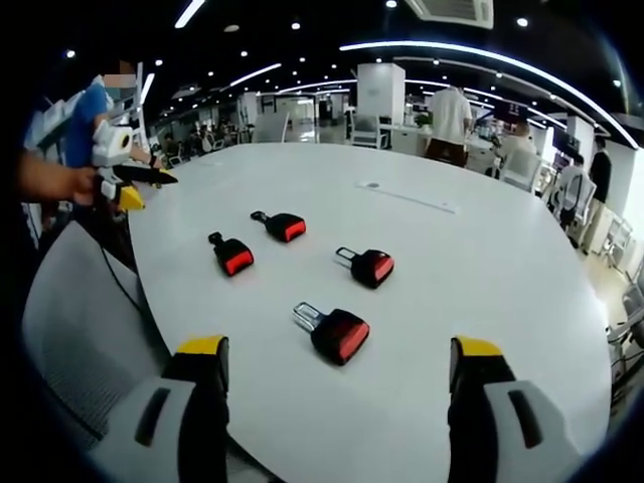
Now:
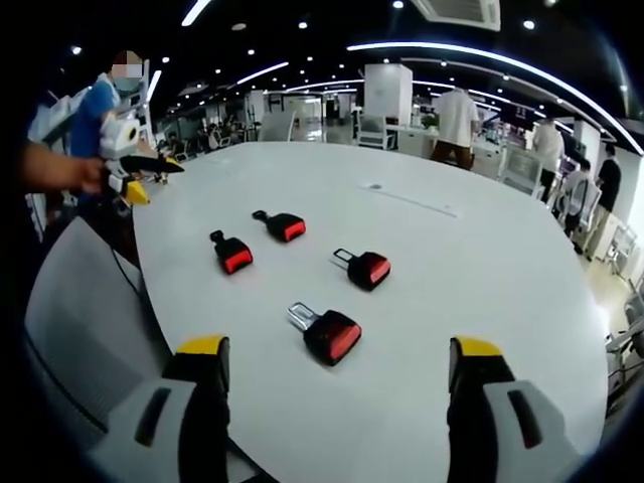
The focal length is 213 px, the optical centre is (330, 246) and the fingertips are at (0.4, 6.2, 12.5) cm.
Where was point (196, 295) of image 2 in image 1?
[196, 298]
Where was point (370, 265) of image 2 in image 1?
[374, 262]
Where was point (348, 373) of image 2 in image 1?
[355, 373]
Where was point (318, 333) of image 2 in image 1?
[326, 333]
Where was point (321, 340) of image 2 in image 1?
[330, 340]
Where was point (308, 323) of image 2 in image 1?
[315, 323]
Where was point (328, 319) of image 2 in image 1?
[335, 318]
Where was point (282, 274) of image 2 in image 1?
[284, 274]
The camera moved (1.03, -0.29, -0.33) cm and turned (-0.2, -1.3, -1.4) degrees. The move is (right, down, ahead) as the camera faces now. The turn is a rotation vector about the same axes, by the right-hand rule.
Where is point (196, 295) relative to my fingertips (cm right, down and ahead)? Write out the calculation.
In image 1: (196, 298)
Lens distortion: too large to triangulate
Depth by eye ~ 27.3 cm
Right of the camera ~ -20.5 cm
Down from the camera ~ 7.5 cm
From the fingertips = (right, down, depth) - fingertips = (-20.5, 7.5, 27.3) - (0.4, 6.2, 12.5) = (-20.9, 1.3, 14.8) cm
Between the fingers? no
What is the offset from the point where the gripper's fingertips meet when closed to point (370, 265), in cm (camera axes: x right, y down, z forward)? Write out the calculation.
In image 1: (374, 262)
Lens distortion: small
With the camera's turn undone = (374, 262) rotated by (0.2, 1.3, 1.4) degrees = (379, 262)
Shift in x = 379 - 370 = 9 px, too small to triangulate
Depth by eye ~ 28.5 cm
Right of the camera ~ 5.5 cm
Down from the camera ~ 2.5 cm
From the fingertips = (right, down, depth) - fingertips = (5.5, 2.5, 28.5) - (0.4, 6.2, 12.5) = (5.1, -3.7, 16.0) cm
Between the fingers? no
